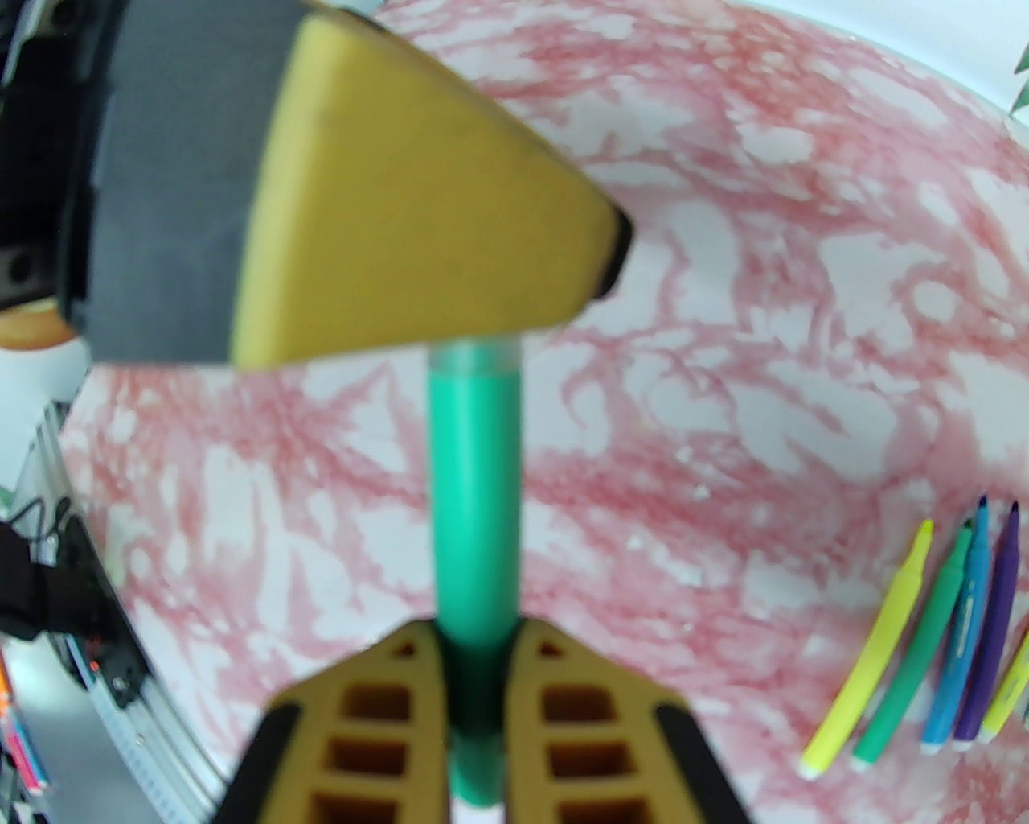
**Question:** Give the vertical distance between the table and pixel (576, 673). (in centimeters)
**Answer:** 15.7 centimeters

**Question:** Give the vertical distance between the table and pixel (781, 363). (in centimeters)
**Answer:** 0.0 centimeters

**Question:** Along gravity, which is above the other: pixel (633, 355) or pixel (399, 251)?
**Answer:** pixel (399, 251)

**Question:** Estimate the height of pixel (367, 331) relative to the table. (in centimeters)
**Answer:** 20.4 centimeters

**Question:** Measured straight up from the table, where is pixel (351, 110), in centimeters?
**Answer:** 21.9 centimeters

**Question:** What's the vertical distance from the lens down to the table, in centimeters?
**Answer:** 24.0 centimeters

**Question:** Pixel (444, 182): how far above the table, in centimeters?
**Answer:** 20.8 centimeters

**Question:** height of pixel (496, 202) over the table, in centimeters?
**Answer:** 20.3 centimeters

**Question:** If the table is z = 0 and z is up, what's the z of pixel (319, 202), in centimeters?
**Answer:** 21.5 centimeters

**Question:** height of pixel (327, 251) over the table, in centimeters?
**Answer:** 21.2 centimeters

